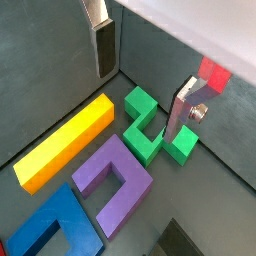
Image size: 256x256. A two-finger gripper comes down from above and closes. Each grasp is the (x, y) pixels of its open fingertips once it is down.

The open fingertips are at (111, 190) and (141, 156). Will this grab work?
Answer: No

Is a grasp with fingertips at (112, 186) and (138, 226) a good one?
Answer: Yes

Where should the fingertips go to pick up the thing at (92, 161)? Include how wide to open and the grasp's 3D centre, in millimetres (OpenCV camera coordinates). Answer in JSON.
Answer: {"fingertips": [[108, 184], [144, 226]], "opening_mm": 80, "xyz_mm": [1, 97, 268]}

